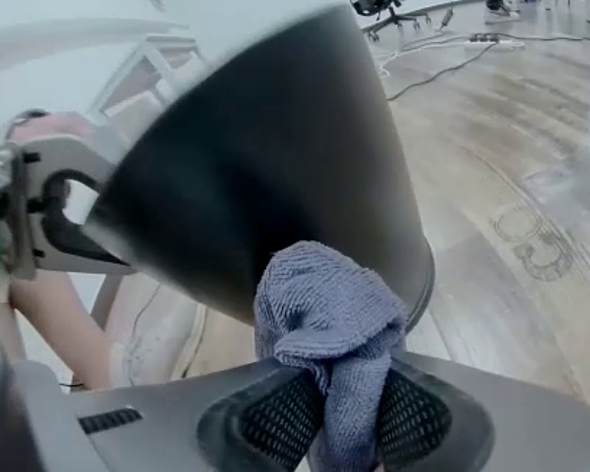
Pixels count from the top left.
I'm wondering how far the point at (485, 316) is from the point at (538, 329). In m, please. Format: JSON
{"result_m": 0.056}
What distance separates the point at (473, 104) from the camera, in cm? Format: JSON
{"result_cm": 34.2}
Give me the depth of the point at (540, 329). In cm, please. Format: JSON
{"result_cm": 11.4}
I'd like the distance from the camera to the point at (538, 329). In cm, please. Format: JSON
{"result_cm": 11.5}
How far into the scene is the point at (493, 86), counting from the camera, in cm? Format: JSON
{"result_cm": 34.1}
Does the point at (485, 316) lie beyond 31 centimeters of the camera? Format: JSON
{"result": false}
